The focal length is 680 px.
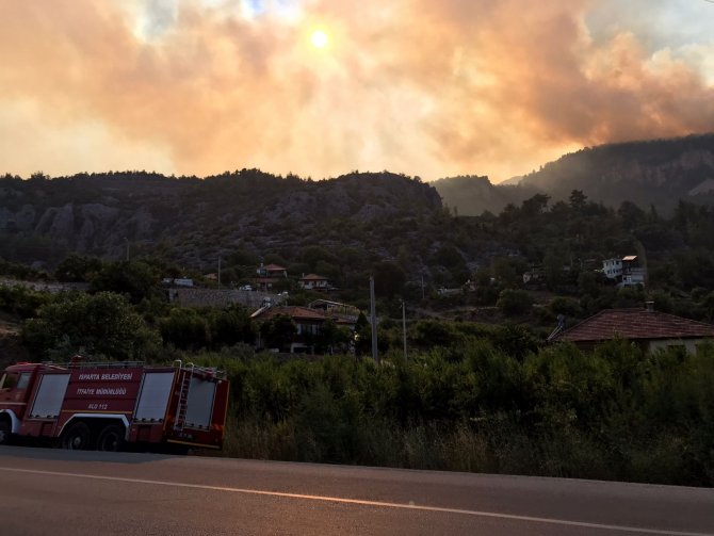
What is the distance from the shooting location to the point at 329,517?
25.1ft

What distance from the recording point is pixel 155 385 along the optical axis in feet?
56.7

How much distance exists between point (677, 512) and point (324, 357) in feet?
42.1

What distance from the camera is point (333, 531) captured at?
273 inches

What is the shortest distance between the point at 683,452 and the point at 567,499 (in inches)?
133

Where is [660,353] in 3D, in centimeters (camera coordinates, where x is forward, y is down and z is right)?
(1335, 168, 596)

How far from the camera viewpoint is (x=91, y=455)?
49.7 ft

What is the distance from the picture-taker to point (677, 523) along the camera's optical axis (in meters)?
7.07

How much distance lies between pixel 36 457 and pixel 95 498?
663 centimetres

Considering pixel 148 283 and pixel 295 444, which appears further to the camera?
pixel 148 283

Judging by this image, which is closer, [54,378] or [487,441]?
[487,441]

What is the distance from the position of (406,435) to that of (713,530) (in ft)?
26.1

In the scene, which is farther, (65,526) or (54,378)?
(54,378)

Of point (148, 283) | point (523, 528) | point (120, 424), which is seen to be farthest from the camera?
point (148, 283)

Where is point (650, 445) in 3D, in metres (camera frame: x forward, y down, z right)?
(11.20, 2.93, 4.84)

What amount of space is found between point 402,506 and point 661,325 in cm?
3608

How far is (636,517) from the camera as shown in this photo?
7.40m

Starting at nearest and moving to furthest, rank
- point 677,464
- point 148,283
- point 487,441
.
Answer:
point 677,464
point 487,441
point 148,283

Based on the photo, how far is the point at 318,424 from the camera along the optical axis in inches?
597

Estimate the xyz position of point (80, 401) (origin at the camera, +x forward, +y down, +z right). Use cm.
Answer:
(1830, 359, -745)

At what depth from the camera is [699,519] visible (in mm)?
7285

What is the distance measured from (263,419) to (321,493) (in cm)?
992

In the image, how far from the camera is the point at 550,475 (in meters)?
11.7
